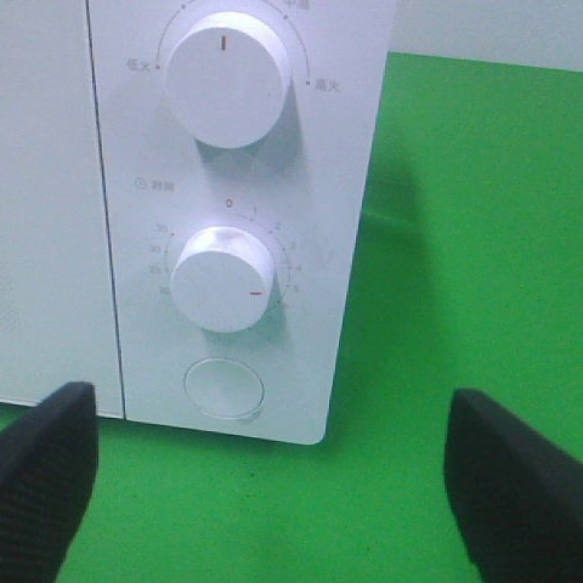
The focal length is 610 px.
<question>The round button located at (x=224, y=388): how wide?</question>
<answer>Width-wise, the round button located at (x=224, y=388) comes in at 0.034 meters.</answer>
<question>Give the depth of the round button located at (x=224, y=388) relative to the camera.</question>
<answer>The picture puts the round button located at (x=224, y=388) at a depth of 0.261 meters.</answer>
